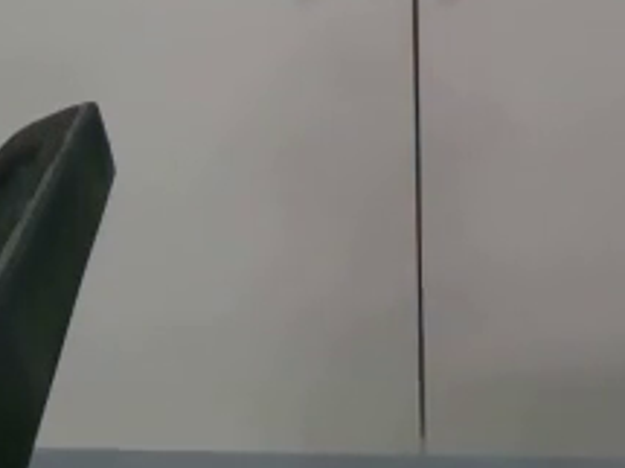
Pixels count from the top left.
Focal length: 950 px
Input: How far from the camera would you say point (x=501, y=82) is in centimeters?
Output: 55.9 centimetres.
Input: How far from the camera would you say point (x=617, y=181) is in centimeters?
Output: 60.1 centimetres.
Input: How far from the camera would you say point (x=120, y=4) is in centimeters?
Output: 54.8 centimetres.
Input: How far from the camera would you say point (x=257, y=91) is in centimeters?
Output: 57.9 centimetres.
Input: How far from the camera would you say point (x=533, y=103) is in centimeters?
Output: 56.7 centimetres.
